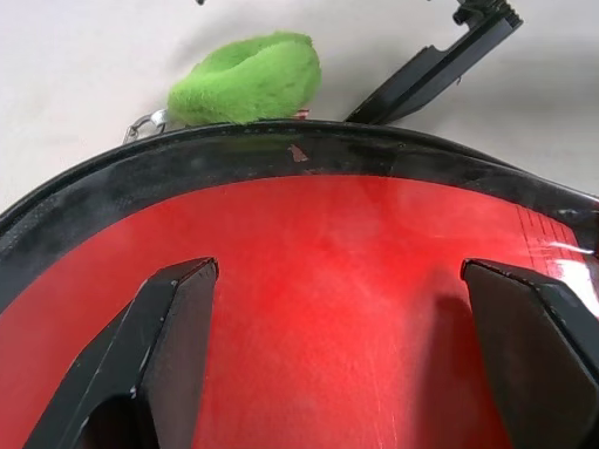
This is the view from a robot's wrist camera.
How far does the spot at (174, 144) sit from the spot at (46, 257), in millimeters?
Somewhere around 49 mm.
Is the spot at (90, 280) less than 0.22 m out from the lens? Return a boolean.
True
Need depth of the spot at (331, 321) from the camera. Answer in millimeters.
Close to 109 mm.
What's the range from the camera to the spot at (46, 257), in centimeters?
Somewhere near 12.8 cm.
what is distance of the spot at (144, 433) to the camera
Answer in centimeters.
6.1 cm, roughly.
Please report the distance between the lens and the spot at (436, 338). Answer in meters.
0.105 m, roughly.
